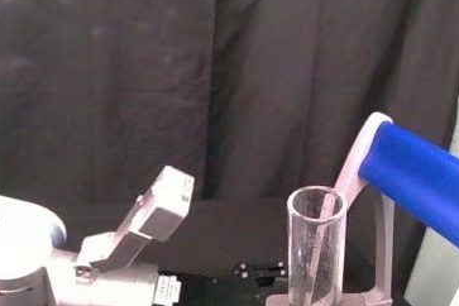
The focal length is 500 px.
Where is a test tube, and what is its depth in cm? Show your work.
Pixel: (318, 209)
Endpoints: (288, 299), (340, 299)
Size in pixels = 340 - 288 = 52 px
Actual size ≈ 1.4 cm
Depth = focal length × actual size / size in pixels = 500 × 1.4 / 52 = 13.5 cm
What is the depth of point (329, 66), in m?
0.897
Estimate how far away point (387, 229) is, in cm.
63.4
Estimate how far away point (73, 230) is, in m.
0.766
